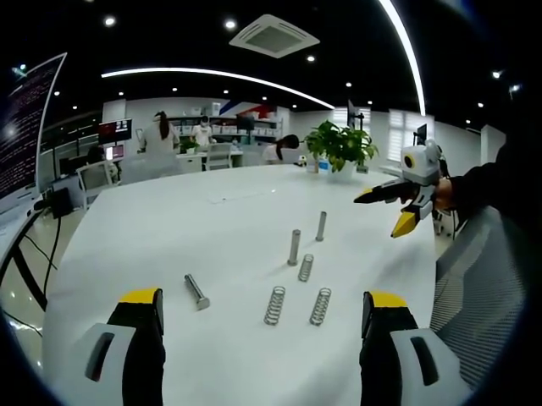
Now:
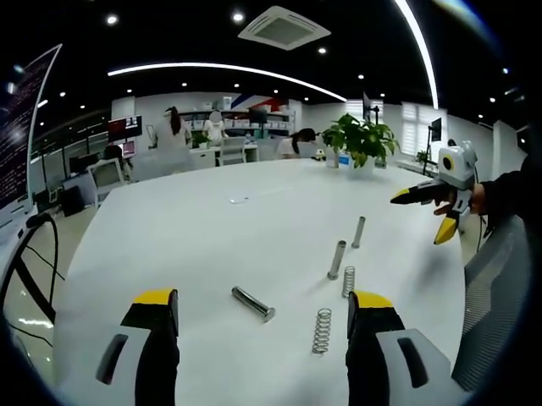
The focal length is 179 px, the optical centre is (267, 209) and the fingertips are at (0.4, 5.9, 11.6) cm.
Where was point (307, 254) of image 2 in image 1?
[272, 245]
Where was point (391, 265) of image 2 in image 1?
[353, 256]
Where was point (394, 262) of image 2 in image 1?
[356, 254]
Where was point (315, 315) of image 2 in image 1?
[270, 293]
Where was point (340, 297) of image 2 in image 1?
[296, 280]
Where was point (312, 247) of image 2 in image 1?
[278, 239]
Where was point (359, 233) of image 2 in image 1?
[322, 227]
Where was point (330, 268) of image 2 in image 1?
[289, 256]
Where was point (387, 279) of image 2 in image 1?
[346, 268]
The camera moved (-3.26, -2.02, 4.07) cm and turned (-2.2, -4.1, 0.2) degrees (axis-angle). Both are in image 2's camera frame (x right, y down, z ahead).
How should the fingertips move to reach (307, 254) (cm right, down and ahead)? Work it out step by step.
In image 1: (272, 245)
Lens distortion: too large to triangulate
Depth ≈ 28.2 cm
Right of the camera ≈ 6.6 cm
Down from the camera ≈ 7.2 cm
Offset = (right, down, depth) − fingertips = (6.6, 7.2, 28.2) − (0.4, 5.9, 11.6) = (6.2, 1.3, 16.6) cm
Between the fingers? no
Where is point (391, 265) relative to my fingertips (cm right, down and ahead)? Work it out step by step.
In image 1: (353, 256)
Lens distortion: too large to triangulate
Depth ≈ 23.8 cm
Right of the camera ≈ 20.9 cm
Down from the camera ≈ 9.3 cm
Offset = (right, down, depth) − fingertips = (20.9, 9.3, 23.8) − (0.4, 5.9, 11.6) = (20.5, 3.4, 12.2) cm
Between the fingers? no
